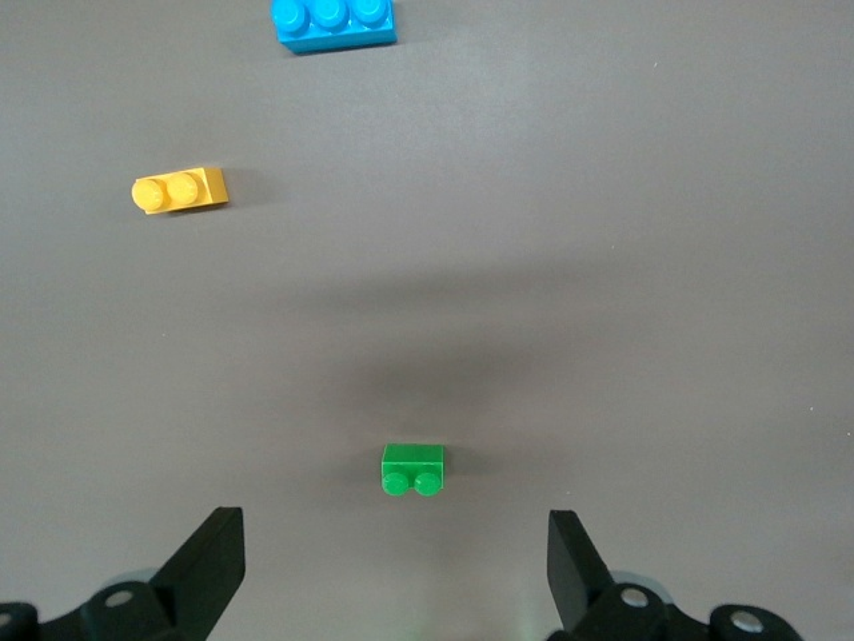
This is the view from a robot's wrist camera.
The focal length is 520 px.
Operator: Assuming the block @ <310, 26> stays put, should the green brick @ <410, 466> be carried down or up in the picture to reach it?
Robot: Up.
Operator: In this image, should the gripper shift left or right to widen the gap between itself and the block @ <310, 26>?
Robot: Right.
